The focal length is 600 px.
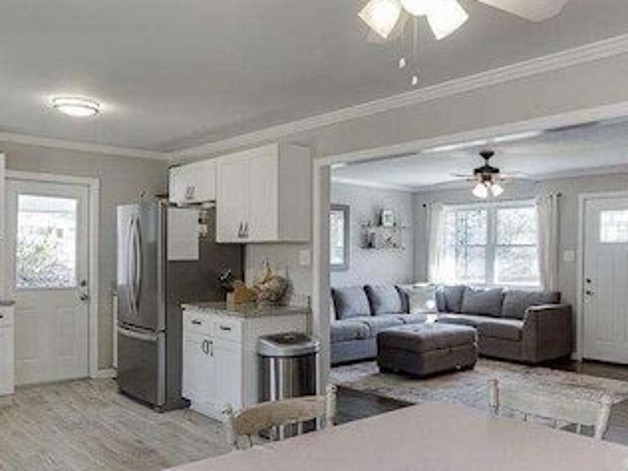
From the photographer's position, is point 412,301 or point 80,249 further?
point 412,301

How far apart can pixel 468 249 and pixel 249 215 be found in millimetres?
4894

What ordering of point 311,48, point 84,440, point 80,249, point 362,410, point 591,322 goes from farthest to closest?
point 591,322 > point 80,249 > point 362,410 > point 84,440 > point 311,48

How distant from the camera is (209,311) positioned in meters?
4.70

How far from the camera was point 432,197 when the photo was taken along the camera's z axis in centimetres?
909

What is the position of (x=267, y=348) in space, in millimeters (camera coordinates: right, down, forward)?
(-332, 823, 4310)

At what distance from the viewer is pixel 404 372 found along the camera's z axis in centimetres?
631

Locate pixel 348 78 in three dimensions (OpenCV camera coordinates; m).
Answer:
(0.22, -0.95, 3.69)

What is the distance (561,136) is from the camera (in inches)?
209

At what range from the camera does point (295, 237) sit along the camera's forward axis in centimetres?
470

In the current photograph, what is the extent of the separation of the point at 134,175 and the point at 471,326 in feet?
14.1

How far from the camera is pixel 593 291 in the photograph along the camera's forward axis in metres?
7.25

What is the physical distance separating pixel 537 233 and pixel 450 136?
459 centimetres

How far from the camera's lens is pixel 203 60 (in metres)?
3.40

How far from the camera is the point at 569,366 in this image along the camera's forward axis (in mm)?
6897

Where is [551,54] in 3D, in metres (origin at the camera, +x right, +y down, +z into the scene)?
(1.25, -0.95, 3.16)

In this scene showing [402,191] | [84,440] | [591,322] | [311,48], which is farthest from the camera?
[402,191]

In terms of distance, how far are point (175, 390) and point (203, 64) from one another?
2735 millimetres

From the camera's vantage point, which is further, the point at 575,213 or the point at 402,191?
the point at 402,191

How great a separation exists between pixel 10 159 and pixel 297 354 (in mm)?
3272

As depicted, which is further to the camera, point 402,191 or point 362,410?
point 402,191

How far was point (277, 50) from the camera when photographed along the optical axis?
3226mm

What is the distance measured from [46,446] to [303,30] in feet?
10.3
